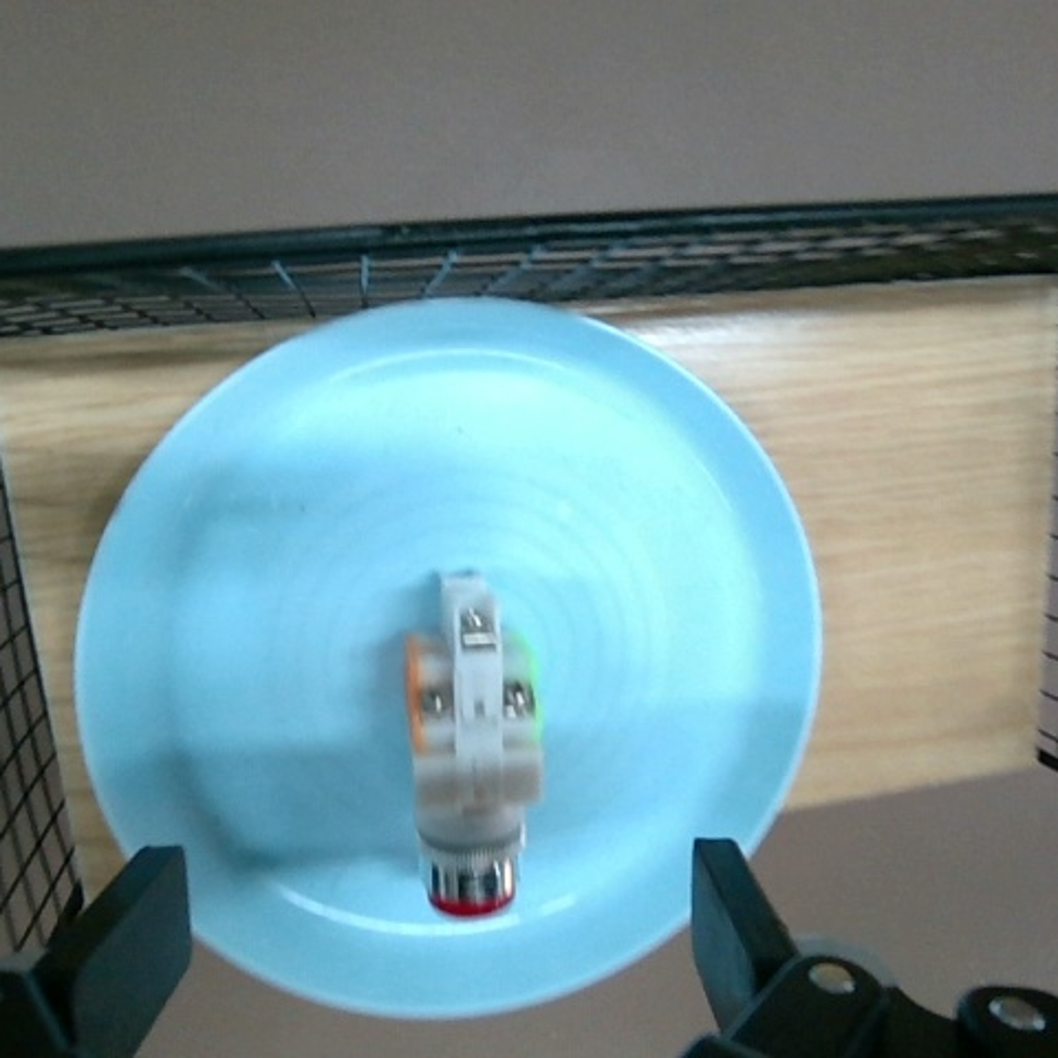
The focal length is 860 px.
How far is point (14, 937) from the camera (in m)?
0.21
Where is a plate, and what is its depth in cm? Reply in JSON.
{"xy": [274, 640], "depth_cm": 21.9}
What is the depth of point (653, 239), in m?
0.13
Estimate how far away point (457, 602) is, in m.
0.20
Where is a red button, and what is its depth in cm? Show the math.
Pixel: (474, 752)
Edge pixels: (465, 571), (487, 912)
Size in pixels = sqrt((487 - 465)**2 + (912 - 571)**2) = 342 px
True size ~ 8.4 cm
Depth = focal length * true size / size in pixels = 860 * 8.4 / 342 = 21.1 cm
